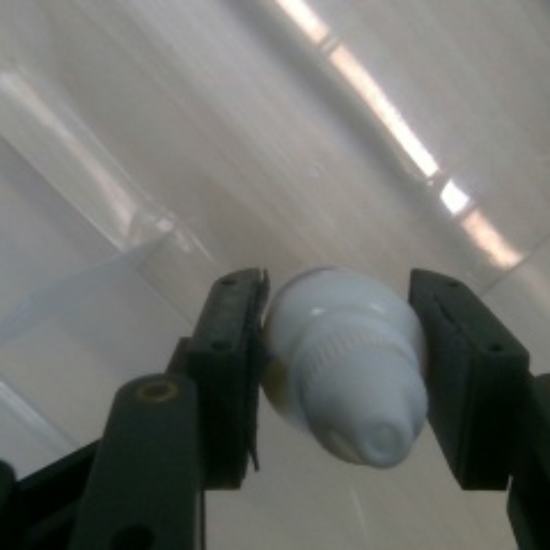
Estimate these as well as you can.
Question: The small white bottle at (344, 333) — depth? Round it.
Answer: 8 centimetres

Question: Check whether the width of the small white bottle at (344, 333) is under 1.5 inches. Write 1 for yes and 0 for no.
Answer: 1

